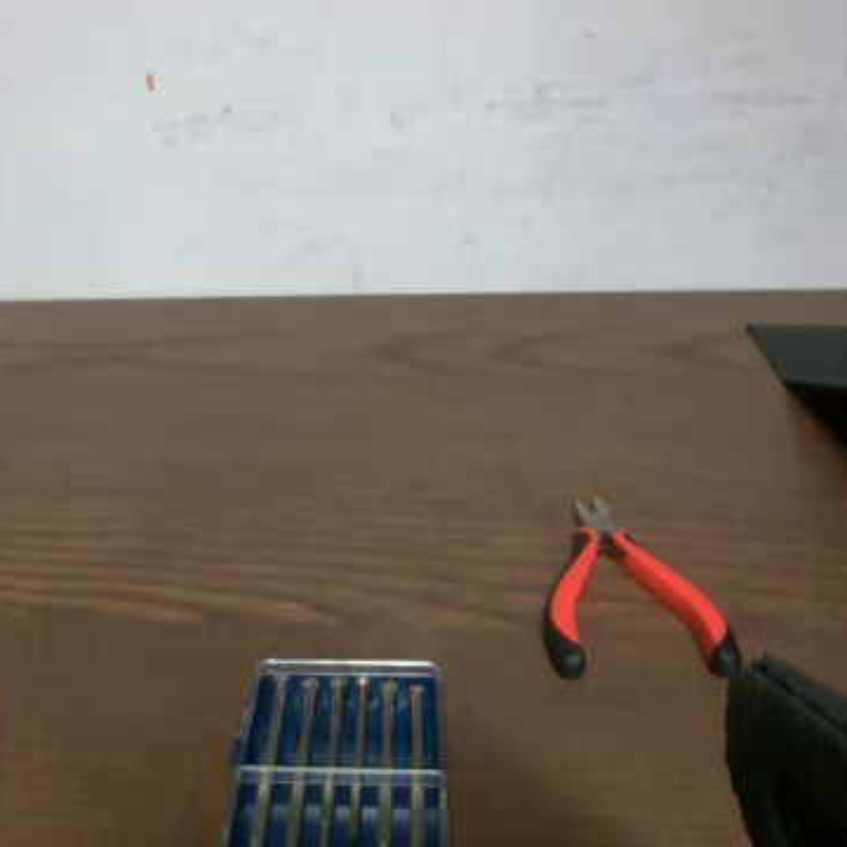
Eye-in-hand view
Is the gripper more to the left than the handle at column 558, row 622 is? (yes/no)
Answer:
yes
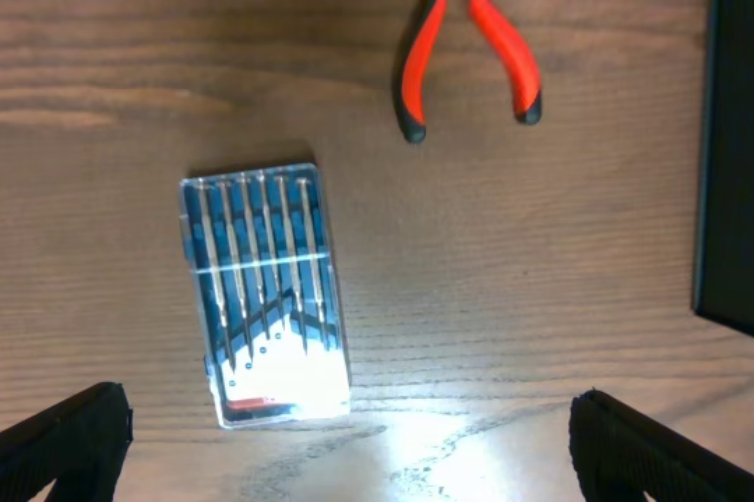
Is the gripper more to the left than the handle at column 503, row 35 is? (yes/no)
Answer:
yes
